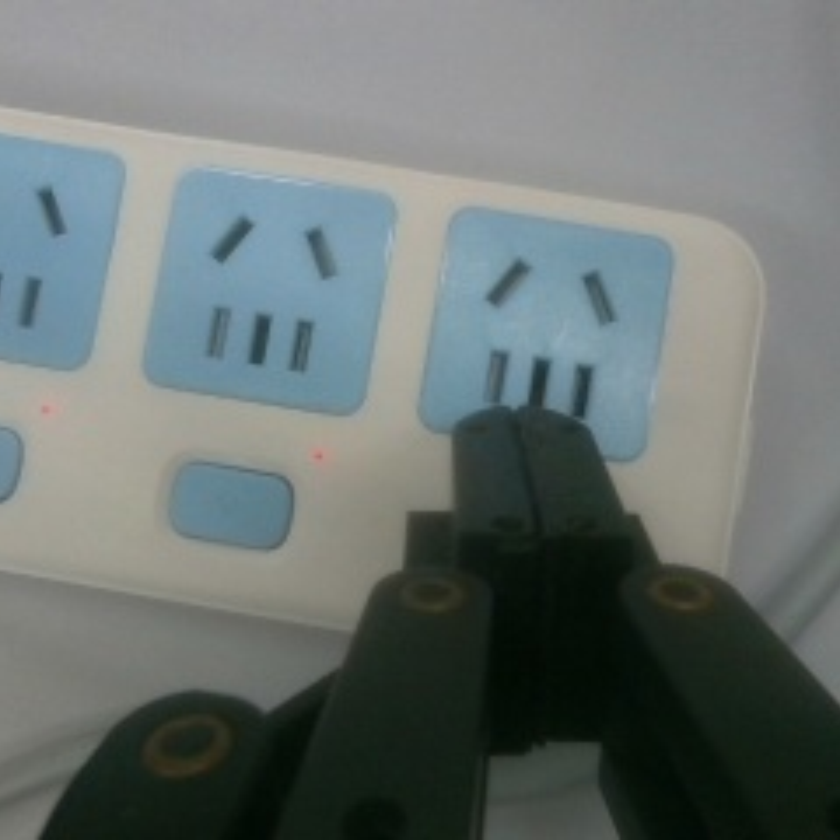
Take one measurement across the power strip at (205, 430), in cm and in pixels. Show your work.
True size ~ 6.8 cm
Edge pixels: (179, 599), (249, 149)
Apparent size = sqrt((249 - 179)**2 + (599 - 149)**2) = 455 px
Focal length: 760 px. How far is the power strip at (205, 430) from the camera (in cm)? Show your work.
Distance from the camera = focal length * true size / apparent size = 760 * 6.8 / 455 = 11.4 cm
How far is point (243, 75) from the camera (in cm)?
14.5
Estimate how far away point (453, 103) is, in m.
0.14
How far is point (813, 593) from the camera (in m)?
0.14
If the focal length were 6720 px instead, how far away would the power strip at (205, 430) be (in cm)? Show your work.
Distance from the camera = focal length * true size / apparent size = 6720 * 6.8 / 455 = 100.4 cm
